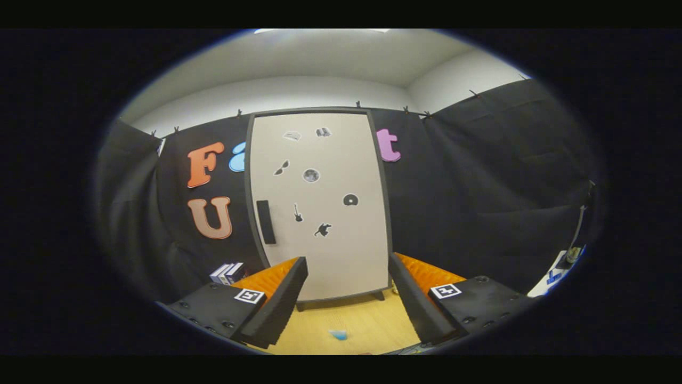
[request] I want to know how far the smooth wooden table @ (362, 319) is from the camera.
[reply] Approximately 50.7 cm
[request] the camera and the black bar handle @ (266, 222) more than 80 cm apart? Return a boolean.
[reply] False
[request] In this picture, how far from the camera is point (372, 255)?
[reply] Approximately 50.6 cm
[request] Depth estimate for point (384, 249), please.
[reply] Approximately 51.3 cm
[request] Does point (286, 188) fall at a range of less than 32 cm from the camera? Return a boolean.
[reply] False
[request] What's the camera's distance to point (304, 109)?
[reply] Approximately 47.8 cm
[request] How far is the smooth wooden table @ (362, 319) away from the black bar handle @ (266, 222)?
[reply] Approximately 53.8 cm
[request] How far does the camera sit from point (303, 199)?
[reply] Approximately 46.6 cm
